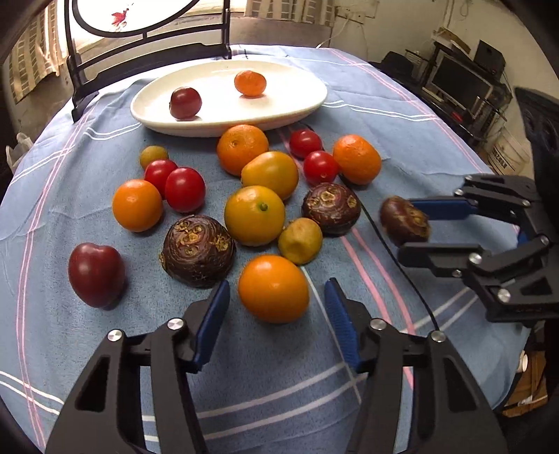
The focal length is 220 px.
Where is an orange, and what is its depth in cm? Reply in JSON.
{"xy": [272, 289], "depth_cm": 9.8}
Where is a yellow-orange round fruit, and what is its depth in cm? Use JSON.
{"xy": [136, 202], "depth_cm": 12.0}
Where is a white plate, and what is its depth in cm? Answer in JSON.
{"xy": [293, 92], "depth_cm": 26.8}
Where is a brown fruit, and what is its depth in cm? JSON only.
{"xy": [406, 224], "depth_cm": 10.7}
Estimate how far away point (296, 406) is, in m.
0.086
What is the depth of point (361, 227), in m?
0.160
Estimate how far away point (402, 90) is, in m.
0.379
